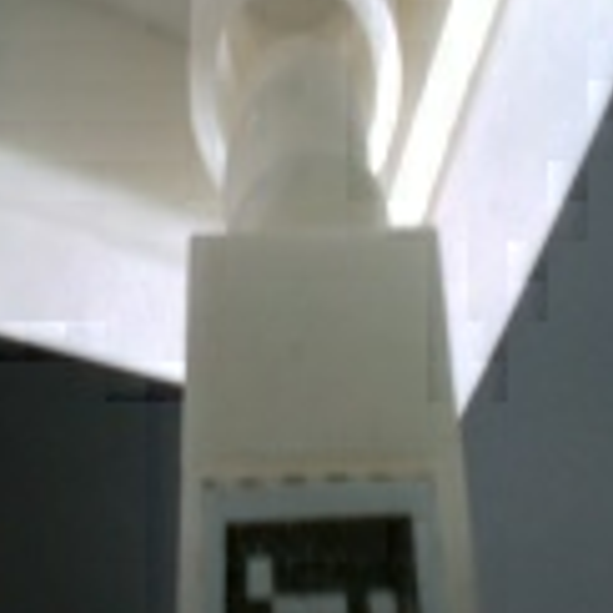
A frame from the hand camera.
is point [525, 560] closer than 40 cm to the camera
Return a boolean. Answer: true
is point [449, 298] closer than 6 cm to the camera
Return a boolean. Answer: false
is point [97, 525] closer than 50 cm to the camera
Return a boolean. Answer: true
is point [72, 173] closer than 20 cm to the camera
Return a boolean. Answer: true
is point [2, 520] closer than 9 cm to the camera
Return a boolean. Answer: false
